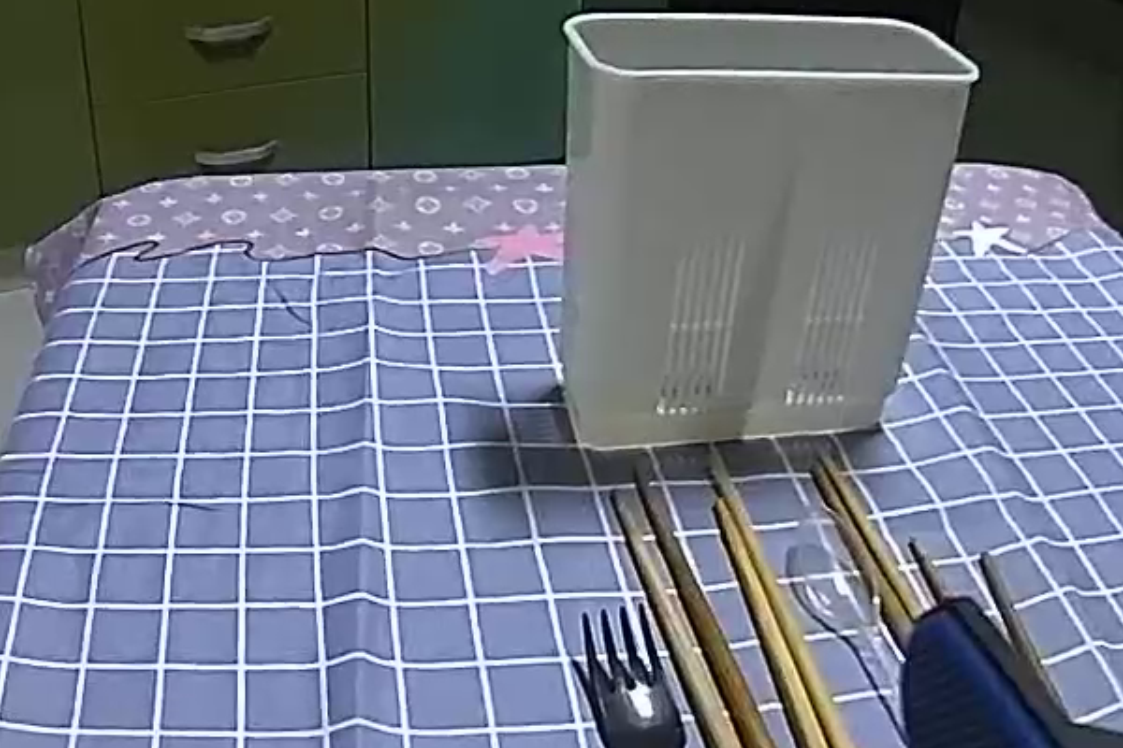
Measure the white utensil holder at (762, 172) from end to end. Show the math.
Actual size ~ 16.4 cm
Opposite edges: (765, 436), (773, 17)
Apparent size = sqrt((773 - 765)**2 + (436 - 17)**2) = 419 px
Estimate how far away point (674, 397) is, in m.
0.431
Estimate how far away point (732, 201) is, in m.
0.386
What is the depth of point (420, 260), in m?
0.572
